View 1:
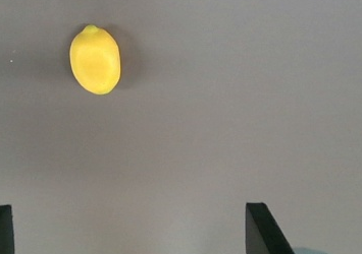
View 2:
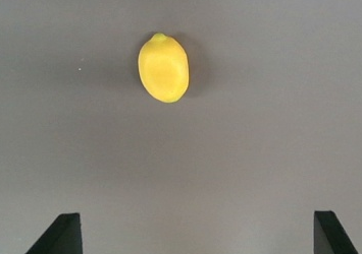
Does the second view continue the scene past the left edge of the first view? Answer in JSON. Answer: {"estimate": "yes"}
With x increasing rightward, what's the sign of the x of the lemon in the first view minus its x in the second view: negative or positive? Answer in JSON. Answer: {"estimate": "negative"}
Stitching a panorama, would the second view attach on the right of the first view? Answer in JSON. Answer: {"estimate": "no"}
